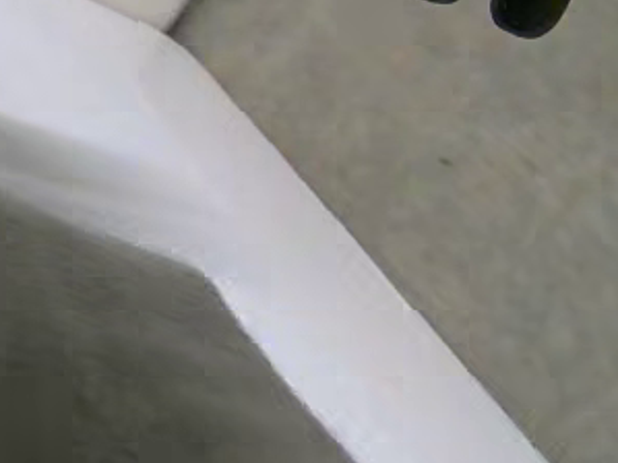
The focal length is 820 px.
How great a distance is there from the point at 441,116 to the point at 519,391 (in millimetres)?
227

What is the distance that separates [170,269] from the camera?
44.7 centimetres

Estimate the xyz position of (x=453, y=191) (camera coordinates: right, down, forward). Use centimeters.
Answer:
(11.4, -3.3, 67.6)

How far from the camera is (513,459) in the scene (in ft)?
1.85

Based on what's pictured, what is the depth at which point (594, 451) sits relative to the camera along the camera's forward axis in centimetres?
58.7

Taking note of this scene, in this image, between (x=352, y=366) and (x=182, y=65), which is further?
(x=182, y=65)

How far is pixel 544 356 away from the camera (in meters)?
0.61

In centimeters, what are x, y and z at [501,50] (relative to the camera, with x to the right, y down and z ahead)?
(15.1, -14.5, 67.1)

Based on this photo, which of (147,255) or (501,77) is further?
(501,77)

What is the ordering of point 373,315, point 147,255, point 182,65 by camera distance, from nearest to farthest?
point 147,255
point 373,315
point 182,65

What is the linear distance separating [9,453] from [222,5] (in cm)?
68.1

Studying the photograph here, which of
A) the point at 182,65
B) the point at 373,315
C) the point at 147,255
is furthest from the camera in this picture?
the point at 182,65

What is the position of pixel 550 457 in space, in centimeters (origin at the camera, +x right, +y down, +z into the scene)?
(16.6, 15.8, 60.0)

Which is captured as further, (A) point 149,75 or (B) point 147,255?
(A) point 149,75

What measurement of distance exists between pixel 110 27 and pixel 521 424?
500 millimetres

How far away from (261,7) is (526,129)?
0.32 m

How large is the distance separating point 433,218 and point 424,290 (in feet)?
0.19

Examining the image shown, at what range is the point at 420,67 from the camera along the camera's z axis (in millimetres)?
712

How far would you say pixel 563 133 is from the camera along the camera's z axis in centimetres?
63.2

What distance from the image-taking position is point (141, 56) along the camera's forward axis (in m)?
0.75

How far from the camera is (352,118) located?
0.74 m

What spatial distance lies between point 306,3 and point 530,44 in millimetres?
236

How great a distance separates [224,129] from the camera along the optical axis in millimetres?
733
